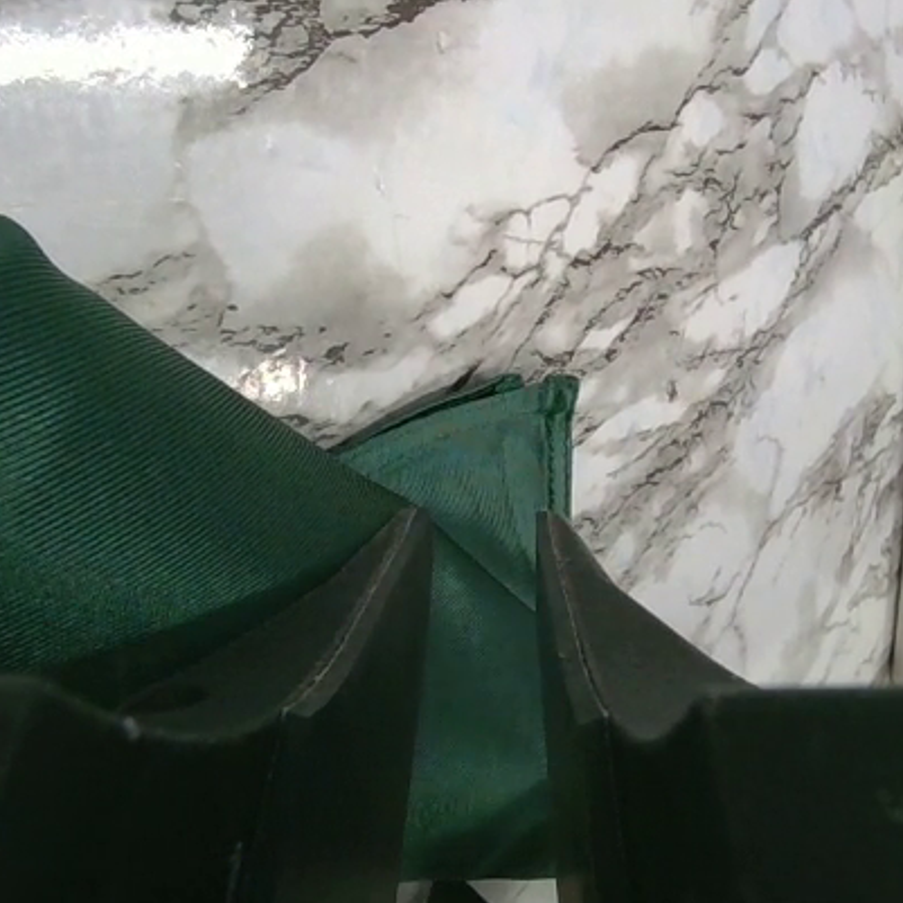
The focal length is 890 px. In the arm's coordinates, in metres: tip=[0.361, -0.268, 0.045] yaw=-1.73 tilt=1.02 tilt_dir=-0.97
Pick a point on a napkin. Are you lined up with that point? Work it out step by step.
Napkin: pixel (61, 476)
Going straight down, the gripper lands at: (384, 501)
Error right in the picture: about -0.059 m
Error up in the picture: about 0.021 m
Picture right, in the arm's axes = (cos(yaw), sin(yaw)) = (cos(-1.73), sin(-1.73)) = (-0.159, -0.987)
Picture up, in the arm's axes = (-sin(yaw), cos(yaw)) = (0.987, -0.159)
Move = error right * picture right + error up * picture up = -0.059 * (-0.159, -0.987) + 0.021 * (0.987, -0.159) = (0.030, 0.055) m
Goal = tip + move = (0.361, -0.268) + (0.030, 0.055) = (0.391, -0.213) m
Distance to move = sqrt(0.030^2 + 0.055^2) = 0.063 m
Lined up (within 0.02 m)? 0.063 >= 0.02, so no
